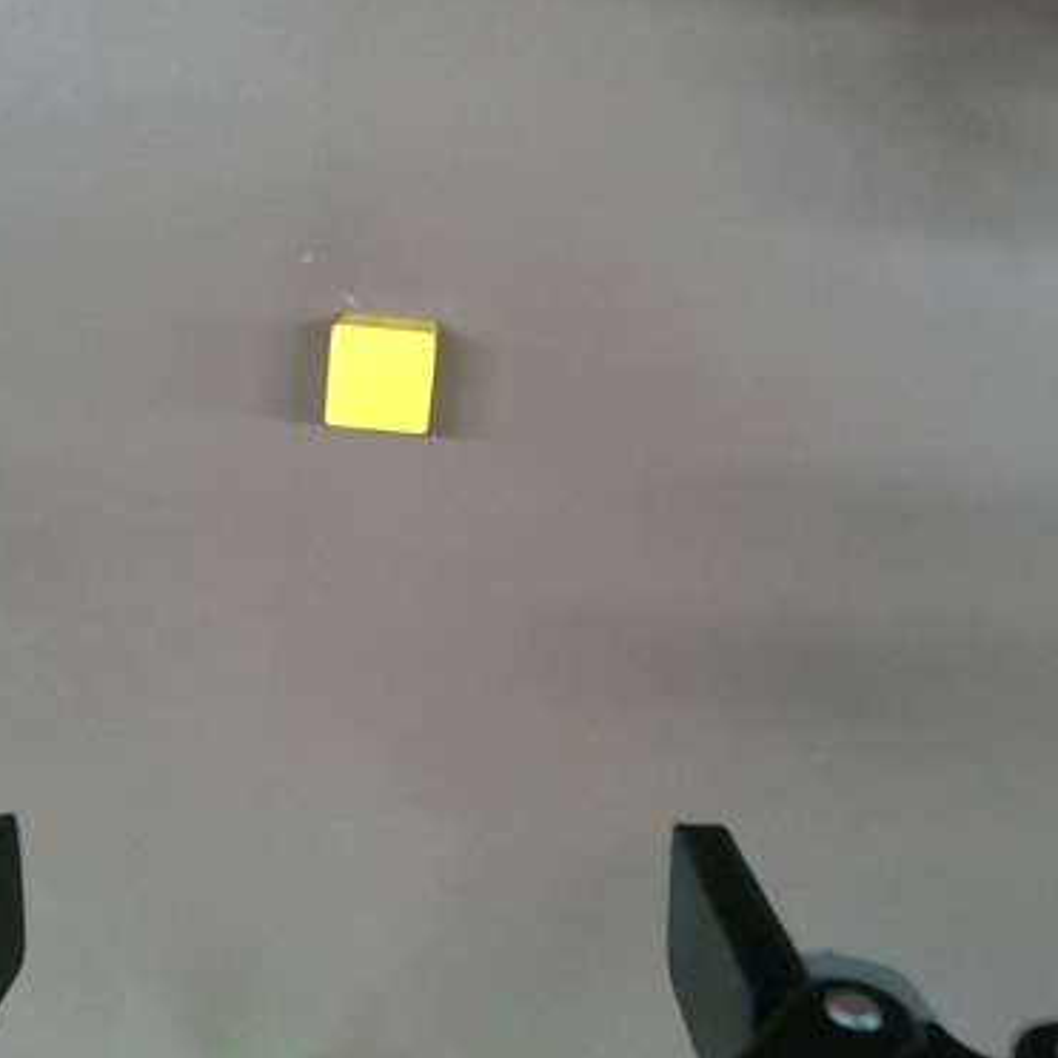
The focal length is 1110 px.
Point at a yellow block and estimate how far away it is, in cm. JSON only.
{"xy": [380, 357], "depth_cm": 52.3}
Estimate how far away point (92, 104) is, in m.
0.546
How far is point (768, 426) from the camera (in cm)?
57.6
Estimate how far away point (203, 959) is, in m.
0.663
